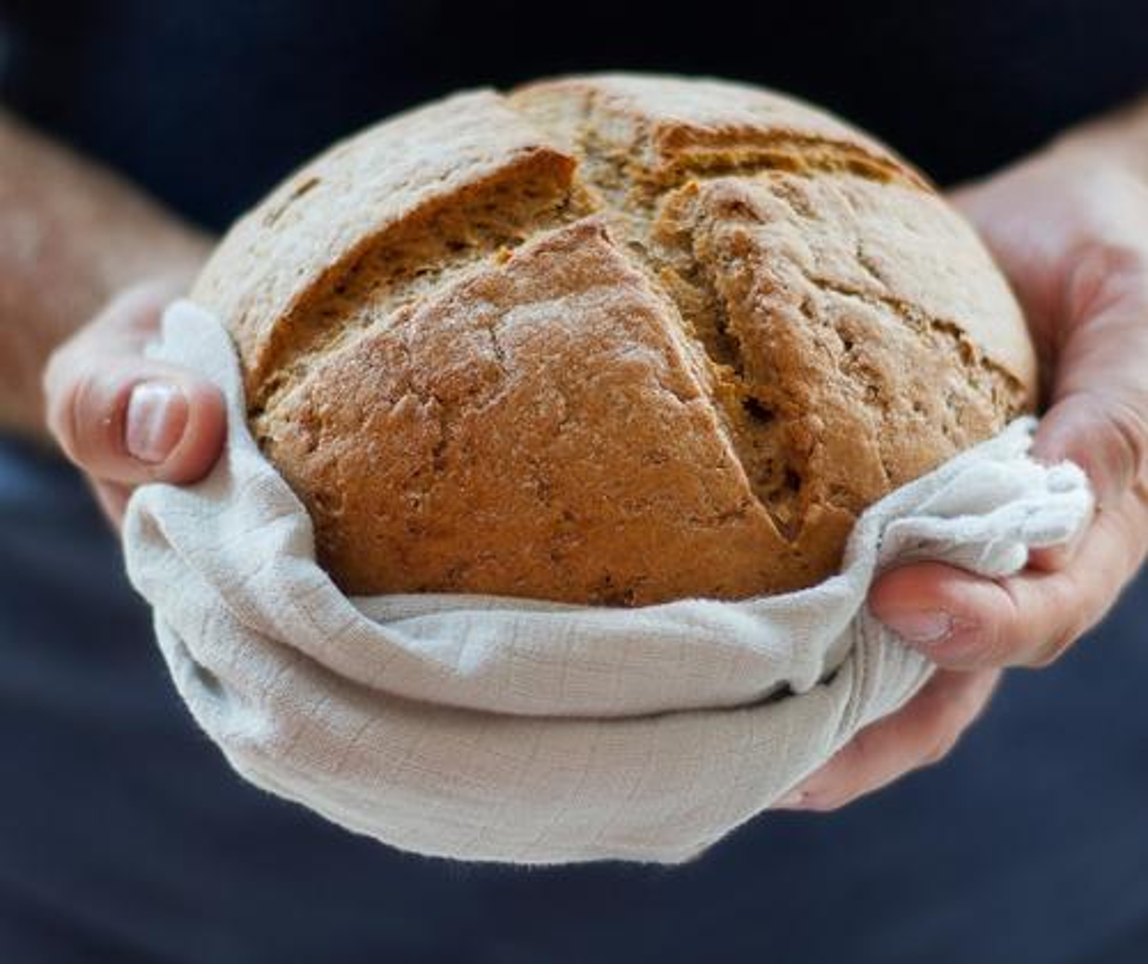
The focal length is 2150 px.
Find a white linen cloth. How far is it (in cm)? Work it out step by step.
Position in the image: (538, 669)
Opposite edges: (173, 662), (1089, 510)
Size in the image = √((1089 - 173)² + (662 - 510)²) = 929 px
True size ≈ 23.0 cm
Distance = focal length × true size / size in the image = 2150 × 23.0 / 929 = 53.2 cm
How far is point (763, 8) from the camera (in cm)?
76.1
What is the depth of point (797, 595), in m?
0.529
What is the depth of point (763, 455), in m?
0.543
